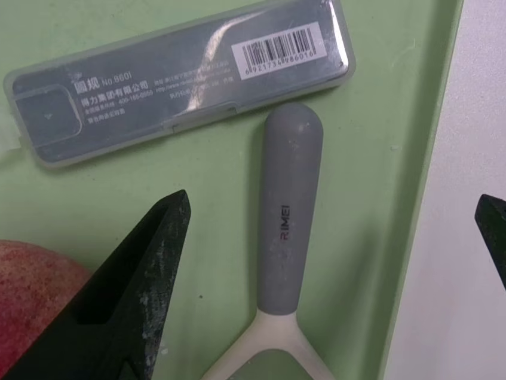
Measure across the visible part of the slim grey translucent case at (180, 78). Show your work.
Physical size ≈ 12.6 cm
Endpoints: (18, 124), (347, 32)
Size in pixels = √((347 - 18)² + (124 - 32)²) = 342 px
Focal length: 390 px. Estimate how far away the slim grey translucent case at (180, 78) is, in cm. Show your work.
Distance from the camera = focal length · physical size / size in pixels = 390 · 12.6 / 342 = 14.4 cm
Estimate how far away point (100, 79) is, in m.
0.140
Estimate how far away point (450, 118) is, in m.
0.173
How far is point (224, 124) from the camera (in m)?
0.161
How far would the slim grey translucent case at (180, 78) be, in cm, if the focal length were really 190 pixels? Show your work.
Distance from the camera = focal length · physical size / size in pixels = 190 · 12.6 / 342 = 7.0 cm
